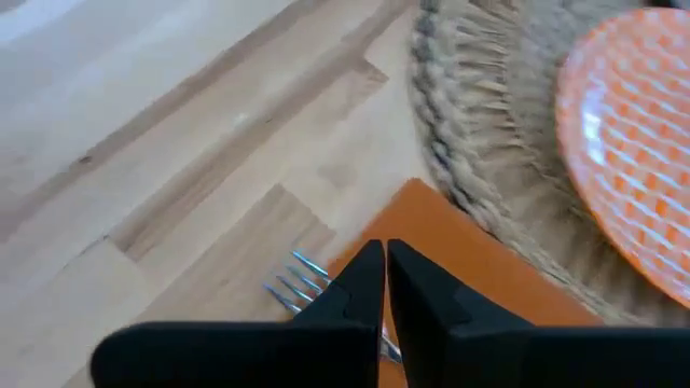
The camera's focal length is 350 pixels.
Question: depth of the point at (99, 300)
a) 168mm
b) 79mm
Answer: a)

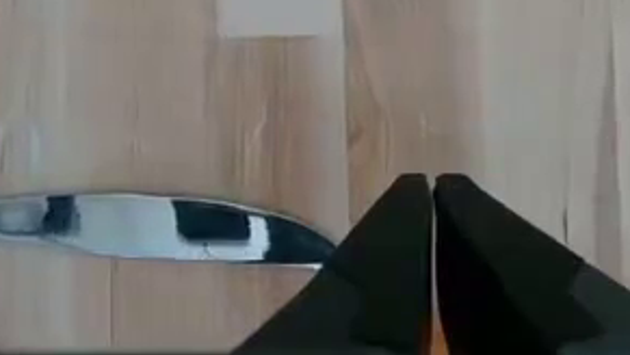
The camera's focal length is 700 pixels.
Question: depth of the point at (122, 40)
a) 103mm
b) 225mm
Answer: b)

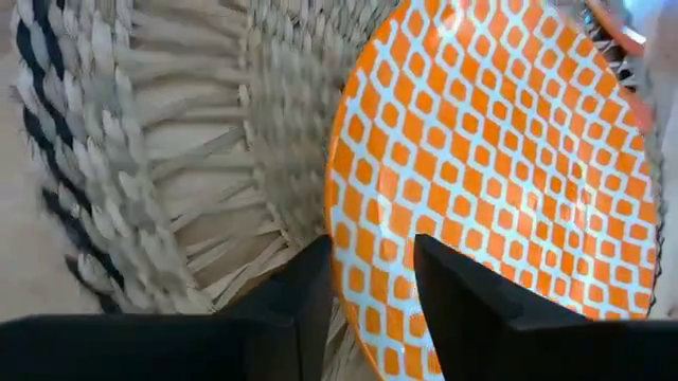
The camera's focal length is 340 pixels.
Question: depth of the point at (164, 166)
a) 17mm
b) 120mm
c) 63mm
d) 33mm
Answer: b)

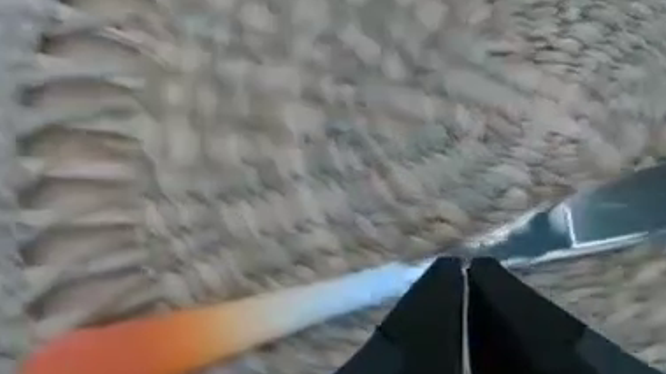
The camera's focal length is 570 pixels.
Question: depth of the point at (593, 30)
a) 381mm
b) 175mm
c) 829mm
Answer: b)

